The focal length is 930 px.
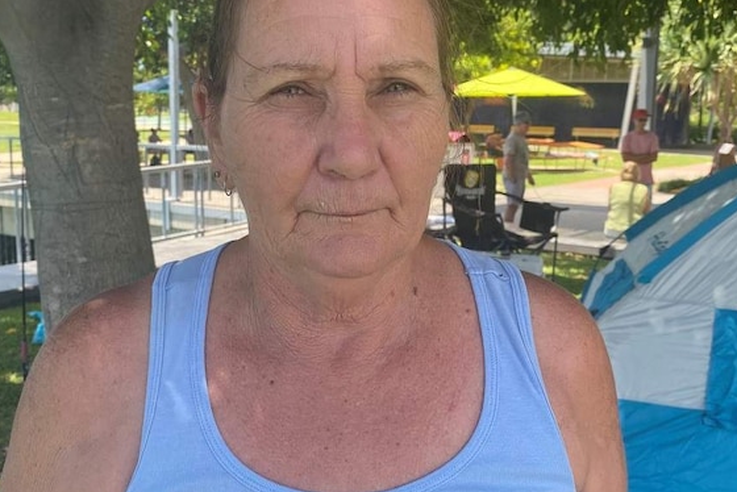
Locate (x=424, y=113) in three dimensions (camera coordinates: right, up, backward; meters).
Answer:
(0.08, 0.18, -1.28)

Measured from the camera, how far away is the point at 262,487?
3.91 ft

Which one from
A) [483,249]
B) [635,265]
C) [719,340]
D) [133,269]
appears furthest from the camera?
[483,249]

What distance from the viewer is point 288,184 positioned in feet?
3.96

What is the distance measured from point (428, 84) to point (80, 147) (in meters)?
2.05

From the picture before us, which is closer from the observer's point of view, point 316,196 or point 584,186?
point 316,196

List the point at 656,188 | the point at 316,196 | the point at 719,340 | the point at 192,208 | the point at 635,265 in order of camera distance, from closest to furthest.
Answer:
the point at 316,196
the point at 719,340
the point at 635,265
the point at 192,208
the point at 656,188

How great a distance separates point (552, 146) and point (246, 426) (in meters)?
33.7

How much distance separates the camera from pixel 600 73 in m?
8.96

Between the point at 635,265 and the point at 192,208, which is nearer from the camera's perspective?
the point at 635,265

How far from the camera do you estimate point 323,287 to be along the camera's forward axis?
1.29m

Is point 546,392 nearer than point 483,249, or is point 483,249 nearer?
point 546,392

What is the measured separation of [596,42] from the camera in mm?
6462

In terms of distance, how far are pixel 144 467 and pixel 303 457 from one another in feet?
0.69

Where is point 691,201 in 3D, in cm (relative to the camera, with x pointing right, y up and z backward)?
(183, 25, -539)

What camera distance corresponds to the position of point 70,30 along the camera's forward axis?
9.91 feet

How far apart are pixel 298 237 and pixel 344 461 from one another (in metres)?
0.30

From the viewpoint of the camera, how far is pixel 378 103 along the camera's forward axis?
1.24 m

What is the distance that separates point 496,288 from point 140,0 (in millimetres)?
2129

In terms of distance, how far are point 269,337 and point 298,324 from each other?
47 mm

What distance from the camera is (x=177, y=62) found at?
16.9 metres

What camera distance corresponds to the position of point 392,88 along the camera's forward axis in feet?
4.13

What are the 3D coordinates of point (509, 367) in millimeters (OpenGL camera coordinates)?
(202, -175, -1339)
